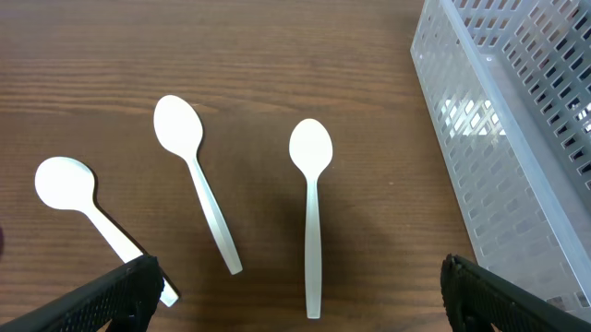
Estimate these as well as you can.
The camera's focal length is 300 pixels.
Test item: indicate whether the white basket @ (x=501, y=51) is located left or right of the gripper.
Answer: right
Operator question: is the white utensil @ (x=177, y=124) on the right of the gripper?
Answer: nope
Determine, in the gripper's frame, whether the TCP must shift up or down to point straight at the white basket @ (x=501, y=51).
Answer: up
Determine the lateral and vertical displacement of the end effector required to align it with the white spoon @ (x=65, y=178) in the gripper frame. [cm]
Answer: 18.3 to the left, 3.9 down
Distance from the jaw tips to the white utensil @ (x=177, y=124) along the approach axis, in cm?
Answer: 18.2
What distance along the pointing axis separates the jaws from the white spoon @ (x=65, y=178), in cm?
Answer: 13.5
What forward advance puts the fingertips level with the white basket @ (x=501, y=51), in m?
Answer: 0.291
